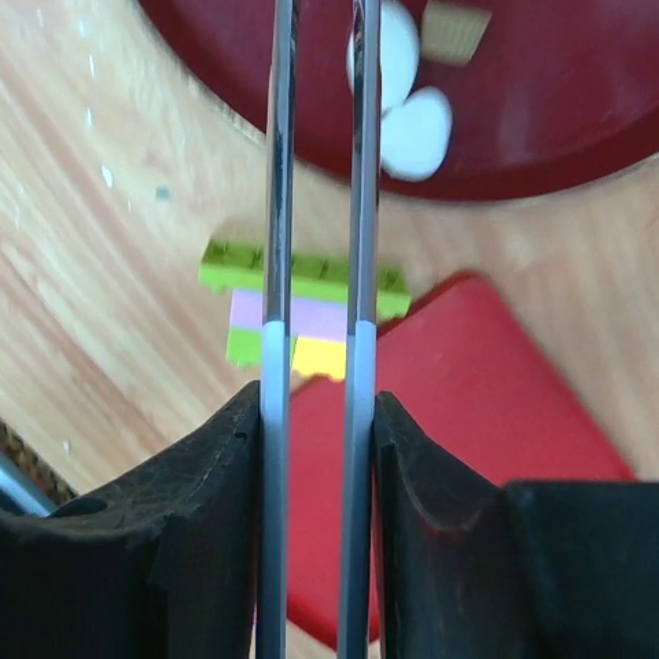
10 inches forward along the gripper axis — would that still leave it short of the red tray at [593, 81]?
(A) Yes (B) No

B

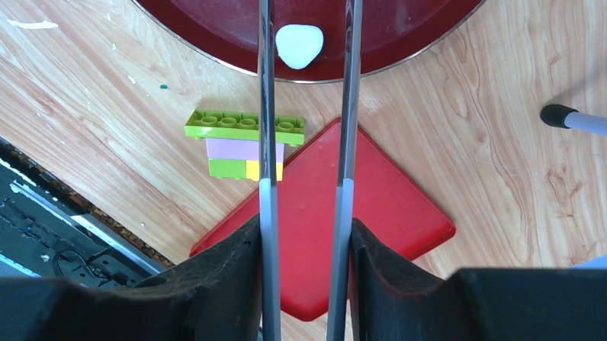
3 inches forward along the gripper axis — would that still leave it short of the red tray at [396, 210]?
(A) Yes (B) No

A

